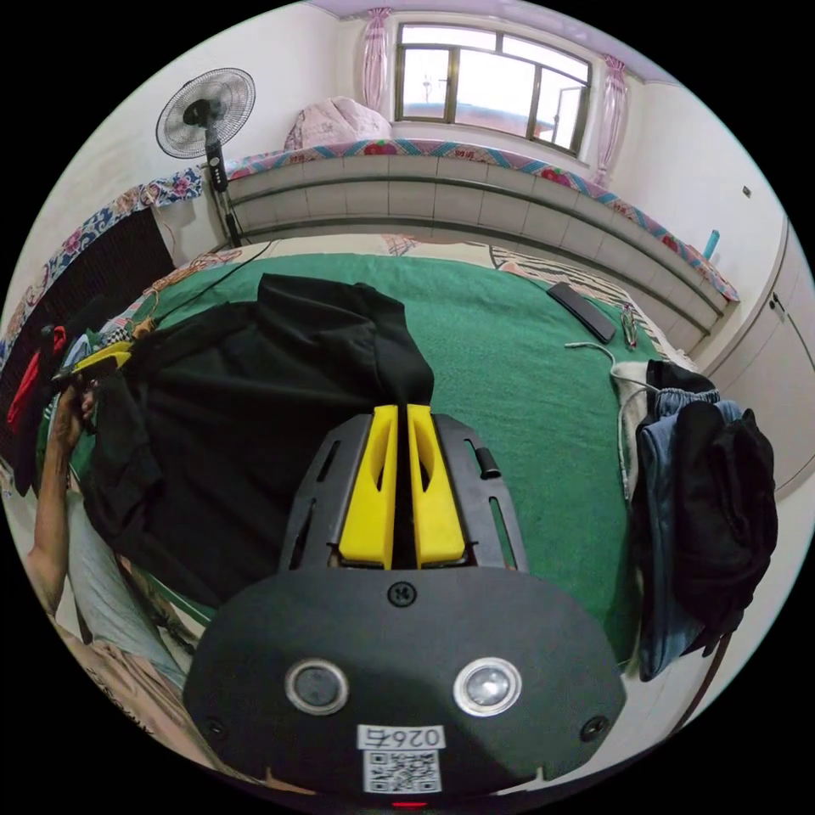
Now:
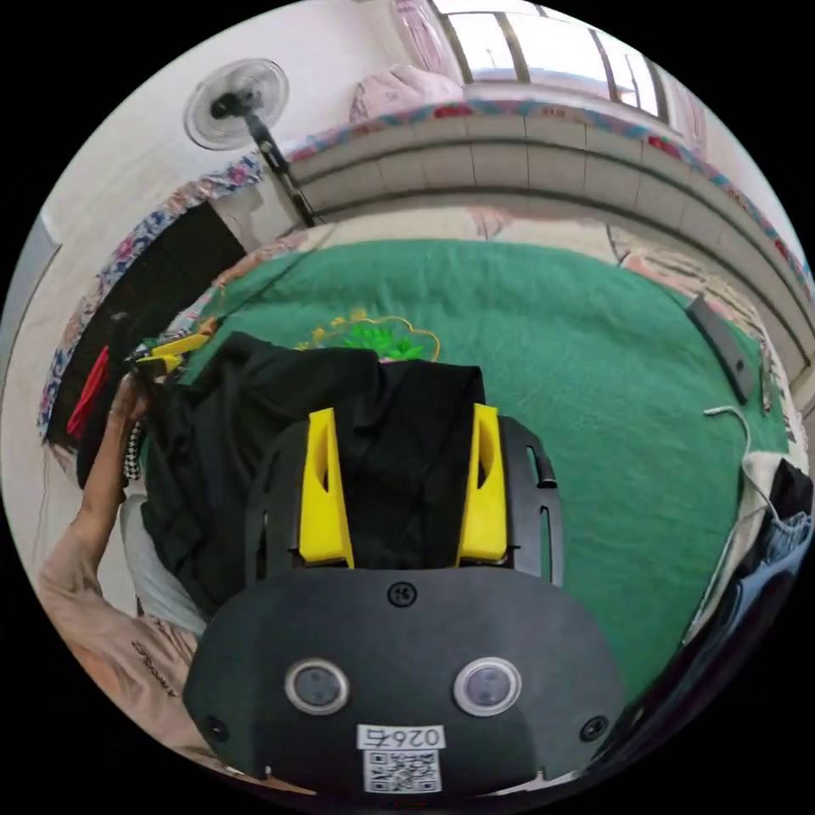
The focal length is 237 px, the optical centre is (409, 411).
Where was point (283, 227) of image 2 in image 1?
[210, 245]
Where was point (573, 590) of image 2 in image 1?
[496, 452]
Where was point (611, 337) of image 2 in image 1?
[486, 309]
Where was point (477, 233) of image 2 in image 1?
[389, 252]
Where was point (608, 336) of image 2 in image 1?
[484, 308]
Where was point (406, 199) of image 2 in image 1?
[327, 226]
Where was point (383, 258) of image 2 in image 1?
[316, 267]
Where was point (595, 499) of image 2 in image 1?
[489, 393]
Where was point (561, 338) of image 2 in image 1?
[450, 311]
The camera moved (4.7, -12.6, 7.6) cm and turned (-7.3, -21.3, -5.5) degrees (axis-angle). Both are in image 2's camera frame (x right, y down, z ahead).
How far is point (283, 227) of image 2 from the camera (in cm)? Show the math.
In image 1: (210, 245)
Lens distortion: too large to triangulate
Estimated depth ~ 109.6 cm
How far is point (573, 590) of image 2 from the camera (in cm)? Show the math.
In image 1: (496, 452)
Lens distortion: too large to triangulate
Estimated depth ~ 14.3 cm
